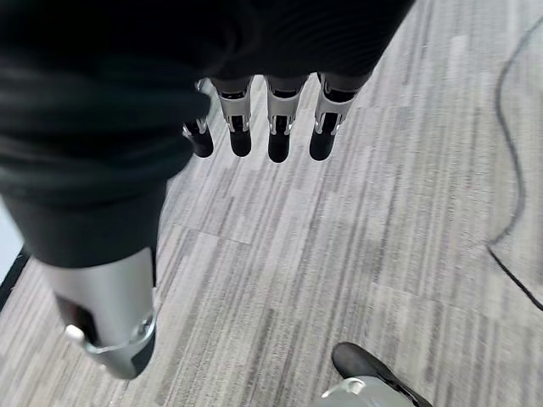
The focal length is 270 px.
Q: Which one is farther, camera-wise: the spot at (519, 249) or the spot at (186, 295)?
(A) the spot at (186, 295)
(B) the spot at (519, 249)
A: (A)
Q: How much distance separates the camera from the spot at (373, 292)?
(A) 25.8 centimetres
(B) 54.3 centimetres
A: (B)
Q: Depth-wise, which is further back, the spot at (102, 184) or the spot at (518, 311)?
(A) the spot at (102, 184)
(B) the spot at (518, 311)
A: (B)
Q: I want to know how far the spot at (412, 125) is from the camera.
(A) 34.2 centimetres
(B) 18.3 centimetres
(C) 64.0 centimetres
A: (C)
